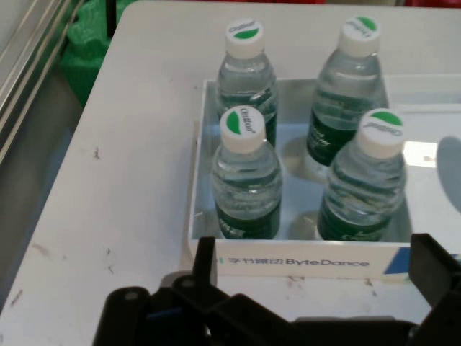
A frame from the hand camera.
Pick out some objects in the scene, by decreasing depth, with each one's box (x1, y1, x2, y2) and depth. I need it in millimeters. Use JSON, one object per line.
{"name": "green plastic object", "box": [60, 0, 136, 107], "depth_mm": 761}
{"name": "white box", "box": [188, 76, 461, 279], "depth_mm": 446}
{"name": "clear plastic water bottle", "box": [217, 18, 278, 146], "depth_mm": 378}
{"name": "clear plastic water bottle", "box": [307, 17, 387, 179], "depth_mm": 374}
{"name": "clear plastic water bottle", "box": [212, 106, 282, 239], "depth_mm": 334}
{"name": "clear plastic water bottle", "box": [317, 109, 406, 241], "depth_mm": 326}

